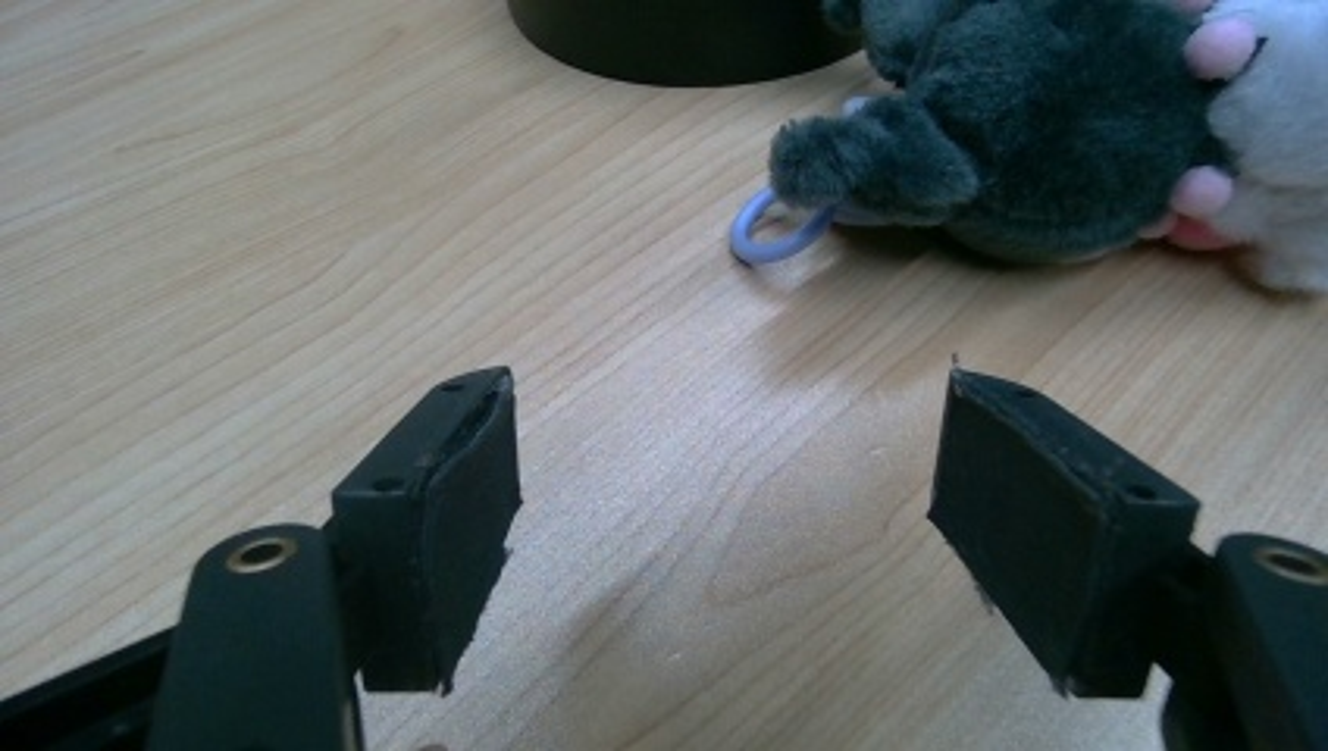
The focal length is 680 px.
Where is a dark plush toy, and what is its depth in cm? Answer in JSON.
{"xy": [1035, 139], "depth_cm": 13.0}
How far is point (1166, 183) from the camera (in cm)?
13.3
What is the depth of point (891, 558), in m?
0.121
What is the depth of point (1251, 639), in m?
0.054
